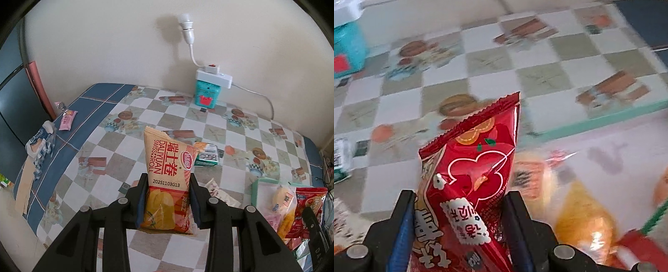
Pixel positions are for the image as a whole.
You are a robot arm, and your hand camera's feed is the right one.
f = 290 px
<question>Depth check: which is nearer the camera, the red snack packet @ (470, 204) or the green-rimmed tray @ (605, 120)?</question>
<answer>The red snack packet.</answer>
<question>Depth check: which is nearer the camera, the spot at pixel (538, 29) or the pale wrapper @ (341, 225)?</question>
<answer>The pale wrapper @ (341, 225).</answer>
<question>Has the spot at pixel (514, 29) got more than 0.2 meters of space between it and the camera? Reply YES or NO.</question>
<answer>YES.</answer>
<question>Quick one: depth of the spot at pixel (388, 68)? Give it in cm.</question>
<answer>44 centimeters.</answer>
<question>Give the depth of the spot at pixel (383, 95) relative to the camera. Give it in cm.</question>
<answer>39 centimeters.</answer>
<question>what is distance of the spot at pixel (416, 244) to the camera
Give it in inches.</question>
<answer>4 inches.</answer>
